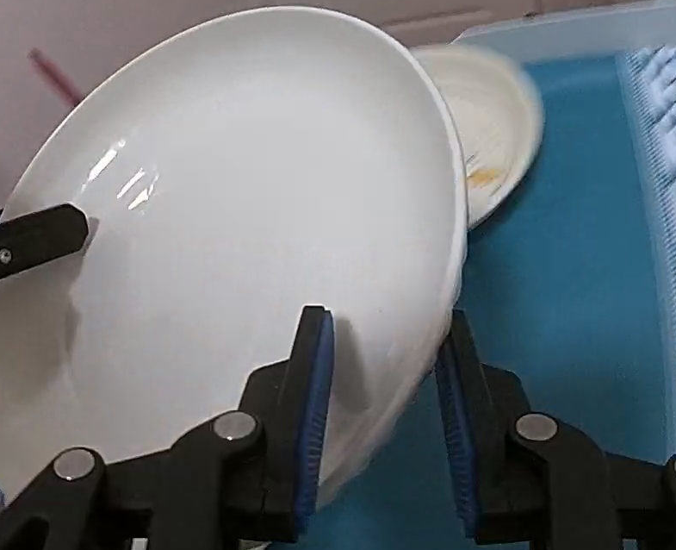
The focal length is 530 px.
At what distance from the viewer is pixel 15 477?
129mm

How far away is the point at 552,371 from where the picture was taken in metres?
0.232

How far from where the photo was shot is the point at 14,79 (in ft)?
2.572

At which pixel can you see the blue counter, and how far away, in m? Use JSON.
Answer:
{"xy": [577, 223], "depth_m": 0.263}

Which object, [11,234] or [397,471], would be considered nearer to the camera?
[11,234]

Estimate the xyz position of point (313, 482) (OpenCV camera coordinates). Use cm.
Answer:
(-0.4, 3.4, 8.1)

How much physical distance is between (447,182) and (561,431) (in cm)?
6.1

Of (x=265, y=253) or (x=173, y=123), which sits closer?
(x=265, y=253)

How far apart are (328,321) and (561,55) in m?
0.295

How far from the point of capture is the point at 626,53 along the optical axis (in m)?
0.294

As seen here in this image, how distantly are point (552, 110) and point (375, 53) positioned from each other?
216 mm

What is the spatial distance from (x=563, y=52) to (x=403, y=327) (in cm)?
28.3

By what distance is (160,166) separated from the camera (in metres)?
0.181

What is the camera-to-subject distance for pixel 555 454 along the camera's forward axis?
0.070 meters

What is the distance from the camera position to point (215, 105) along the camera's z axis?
0.562 ft

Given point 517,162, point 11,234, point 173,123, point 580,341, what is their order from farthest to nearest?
point 517,162 → point 580,341 → point 173,123 → point 11,234

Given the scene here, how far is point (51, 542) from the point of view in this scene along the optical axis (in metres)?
0.056

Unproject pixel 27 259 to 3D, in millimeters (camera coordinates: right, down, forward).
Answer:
(-105, -1, 157)
